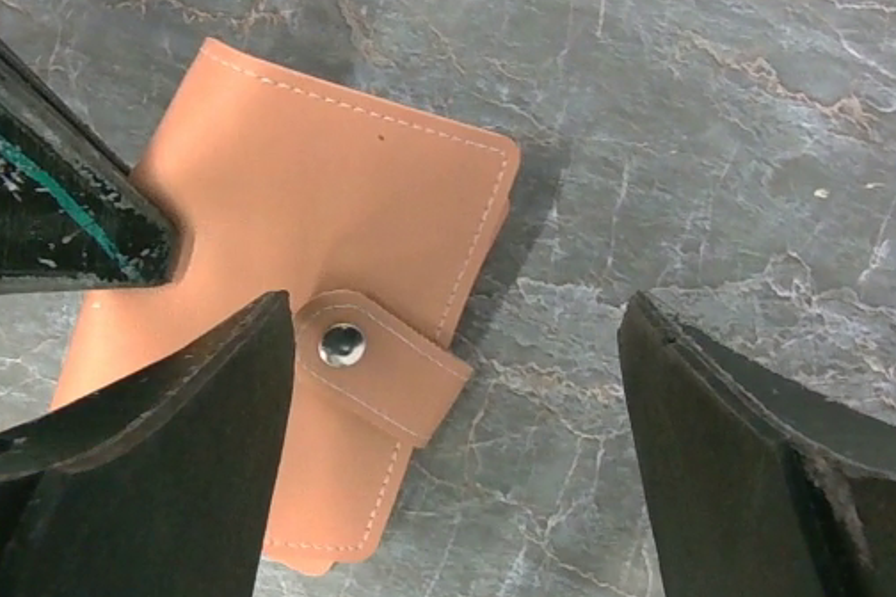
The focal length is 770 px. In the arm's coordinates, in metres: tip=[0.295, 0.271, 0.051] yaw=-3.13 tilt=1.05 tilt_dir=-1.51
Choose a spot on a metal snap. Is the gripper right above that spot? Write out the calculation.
Metal snap: at (344, 342)
Spot straight below the gripper: (462, 311)
Error right in the image ≈ -0.024 m
Error up in the image ≈ -0.007 m
Image right, in the arm's axes = (cos(yaw), sin(yaw)) = (cos(-3.13), sin(-3.13)) = (-1.000, -0.012)
Image up, in the arm's axes = (-sin(yaw), cos(yaw)) = (0.012, -1.000)
Move = error right × image right + error up × image up = -0.024 × (-1.000, -0.012) + (-0.007) × (0.012, -1.000) = (0.024, 0.007) m
New position = tip + move = (0.295, 0.271) + (0.024, 0.007) = (0.319, 0.278) m
Distance to move = √(0.024² + 0.007²) = 0.025 m
Lined up (within 0.02 m)? 0.025 ≥ 0.02, so no
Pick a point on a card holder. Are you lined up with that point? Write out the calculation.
Card holder: at (333, 192)
Spot straight below the gripper: (462, 311)
Error right in the image ≈ -0.025 m
Error up in the image ≈ 0.023 m
Image right, in the arm's axes = (cos(yaw), sin(yaw)) = (cos(-3.13), sin(-3.13)) = (-1.000, -0.012)
Image up, in the arm's axes = (-sin(yaw), cos(yaw)) = (0.012, -1.000)
Move = error right × image right + error up × image up = -0.025 × (-1.000, -0.012) + 0.023 × (0.012, -1.000) = (0.025, -0.023) m
New position = tip + move = (0.295, 0.271) + (0.025, -0.023) = (0.320, 0.248) m
Distance to move = √(0.025² + (-0.023)²) = 0.034 m
Lined up (within 0.02 m)? 0.034 ≥ 0.02, so no
